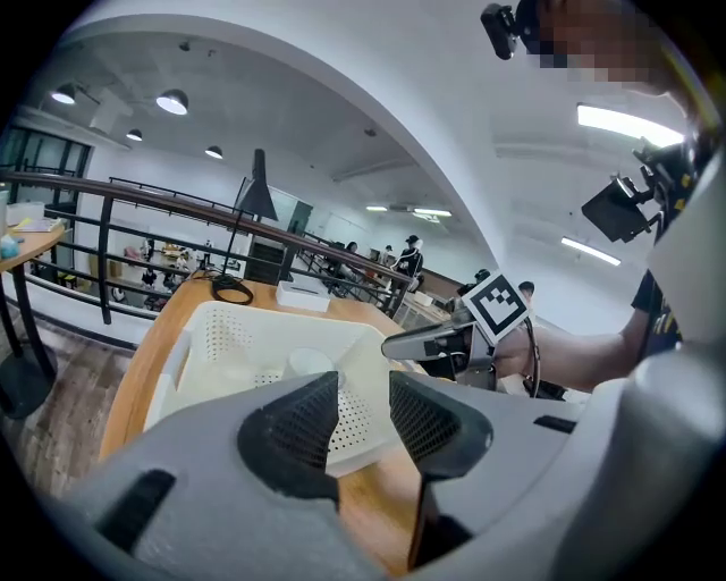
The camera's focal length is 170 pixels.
pixel <294, 151> depth from viewpoint (metres): 3.88
pixel <344, 258> depth (metres): 1.32
greater camera distance (pixel <495, 222>, pixel <382, 161>): pixel <382, 161>
depth at pixel <370, 354> (metres): 0.39
estimated depth of pixel <496, 220> (metres): 2.58
pixel <444, 367> observed depth (metres): 0.22
